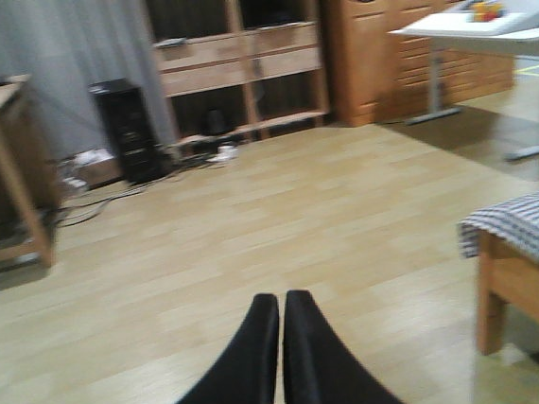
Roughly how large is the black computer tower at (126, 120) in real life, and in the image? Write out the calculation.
True size ≈ 67.6 cm
Endpoints: (111, 80), (149, 180)
Apparent size = √((149 − 111)² + (180 − 80)²) = 107 px
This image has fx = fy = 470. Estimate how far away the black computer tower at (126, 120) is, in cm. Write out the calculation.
Depth = focal length × true size / apparent size = 470 × 67.6 / 107 = 296.9 cm
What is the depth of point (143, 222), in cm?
246.9
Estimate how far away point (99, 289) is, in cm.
192.0
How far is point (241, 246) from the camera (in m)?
1.840
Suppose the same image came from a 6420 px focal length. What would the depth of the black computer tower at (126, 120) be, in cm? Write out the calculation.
Depth = focal length × true size / apparent size = 6420 × 67.6 / 107 = 4056.0 cm
